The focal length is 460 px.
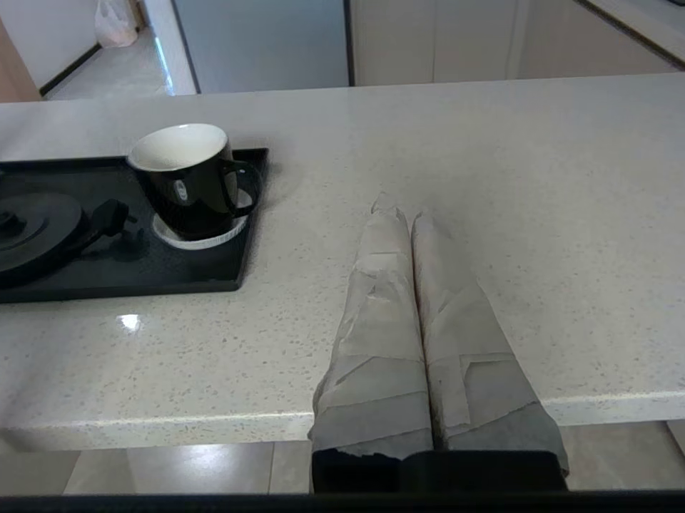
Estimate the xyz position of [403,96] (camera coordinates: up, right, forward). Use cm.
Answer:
(23.6, 9.1, 67.6)

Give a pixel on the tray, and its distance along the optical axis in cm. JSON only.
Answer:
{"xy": [88, 289], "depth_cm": 41.1}

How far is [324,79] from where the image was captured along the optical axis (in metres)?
1.673

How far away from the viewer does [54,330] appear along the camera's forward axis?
1.278 ft

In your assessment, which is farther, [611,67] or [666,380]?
[611,67]

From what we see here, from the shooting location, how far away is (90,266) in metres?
0.446

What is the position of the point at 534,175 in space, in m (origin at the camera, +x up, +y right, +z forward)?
(0.091, 0.218, 0.508)

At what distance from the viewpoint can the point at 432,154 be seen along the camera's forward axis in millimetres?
554

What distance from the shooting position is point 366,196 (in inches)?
19.71

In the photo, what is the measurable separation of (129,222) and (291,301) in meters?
0.210

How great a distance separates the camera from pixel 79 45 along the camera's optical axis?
355.8 centimetres

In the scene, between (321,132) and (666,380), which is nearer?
(666,380)

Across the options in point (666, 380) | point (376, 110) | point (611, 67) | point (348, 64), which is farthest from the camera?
point (348, 64)

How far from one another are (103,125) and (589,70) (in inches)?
48.65

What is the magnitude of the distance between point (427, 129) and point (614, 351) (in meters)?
0.366

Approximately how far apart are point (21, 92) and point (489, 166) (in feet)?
9.875

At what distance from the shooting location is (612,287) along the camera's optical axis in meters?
0.383

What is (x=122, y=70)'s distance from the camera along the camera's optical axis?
11.343 feet
